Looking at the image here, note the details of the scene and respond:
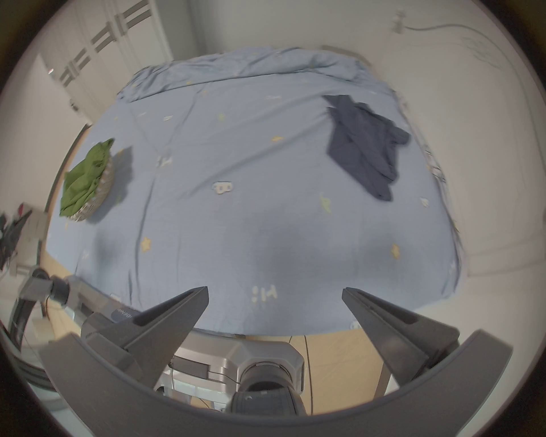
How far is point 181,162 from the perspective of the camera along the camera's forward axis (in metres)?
0.355

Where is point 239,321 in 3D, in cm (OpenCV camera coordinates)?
(-6.5, 20.0, 25.0)

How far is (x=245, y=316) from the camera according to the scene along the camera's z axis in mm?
253

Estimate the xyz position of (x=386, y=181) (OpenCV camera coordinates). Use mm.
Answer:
(305, -99, 328)

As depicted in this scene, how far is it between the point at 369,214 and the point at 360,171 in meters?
0.118

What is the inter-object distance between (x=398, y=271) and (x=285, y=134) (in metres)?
0.476

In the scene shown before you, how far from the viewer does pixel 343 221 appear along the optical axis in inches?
12.48

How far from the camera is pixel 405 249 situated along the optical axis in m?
0.298

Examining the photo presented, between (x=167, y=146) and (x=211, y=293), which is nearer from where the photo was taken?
(x=211, y=293)

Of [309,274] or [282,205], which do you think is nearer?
[309,274]

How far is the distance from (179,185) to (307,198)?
0.322 m

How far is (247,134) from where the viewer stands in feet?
1.263

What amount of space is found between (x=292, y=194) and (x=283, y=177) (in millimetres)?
50

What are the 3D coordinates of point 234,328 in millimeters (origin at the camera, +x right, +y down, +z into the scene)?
(-76, 215, 245)

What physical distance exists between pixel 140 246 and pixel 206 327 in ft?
0.814

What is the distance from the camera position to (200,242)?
29.4 centimetres

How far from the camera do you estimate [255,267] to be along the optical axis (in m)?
0.284

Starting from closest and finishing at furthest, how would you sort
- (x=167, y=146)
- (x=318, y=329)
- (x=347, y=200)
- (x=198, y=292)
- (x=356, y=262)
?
1. (x=198, y=292)
2. (x=318, y=329)
3. (x=356, y=262)
4. (x=347, y=200)
5. (x=167, y=146)

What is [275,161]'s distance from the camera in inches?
14.15

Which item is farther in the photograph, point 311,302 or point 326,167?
point 326,167

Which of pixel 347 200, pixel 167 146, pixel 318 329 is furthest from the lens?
pixel 167 146

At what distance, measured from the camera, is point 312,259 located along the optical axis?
0.956 ft

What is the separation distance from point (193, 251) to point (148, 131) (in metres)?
0.514
